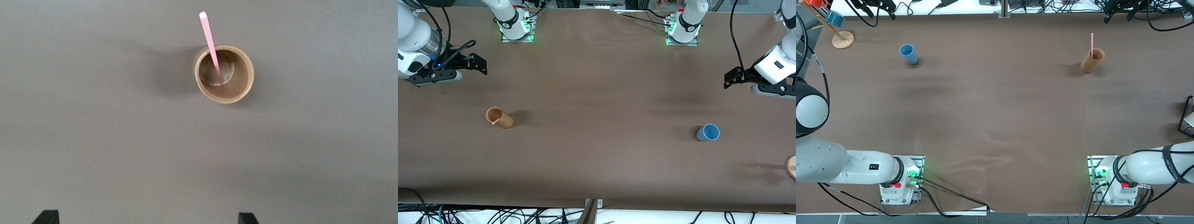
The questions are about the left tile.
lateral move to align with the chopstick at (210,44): right: 0.06 m
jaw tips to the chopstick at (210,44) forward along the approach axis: 0.24 m
